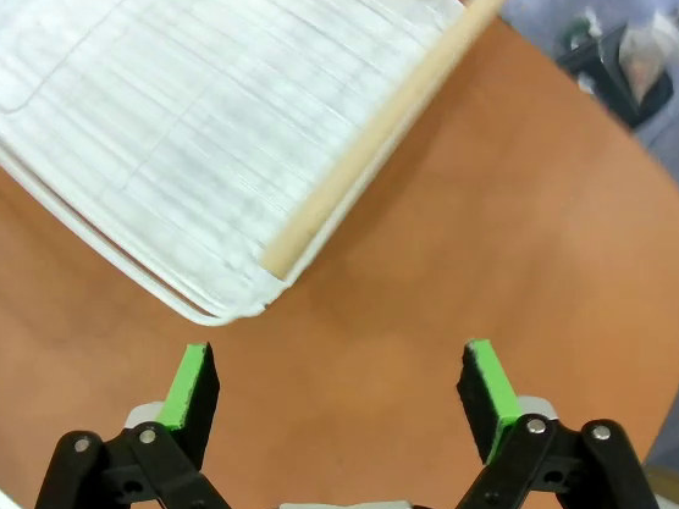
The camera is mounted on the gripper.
Question: Let me check the distance from the spot at pixel [12, 353] to the spot at pixel [617, 184]. I need it in centimetres. Return JSON.
Answer: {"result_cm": 53.9}

Question: Which is farther away in this picture, the spot at pixel [45, 241] or the spot at pixel [617, 184]? Return JSON.
Answer: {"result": "spot at pixel [617, 184]"}

Question: please estimate depth for the spot at pixel [346, 45]
I need it in centimetres. Return JSON.
Answer: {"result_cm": 32.7}

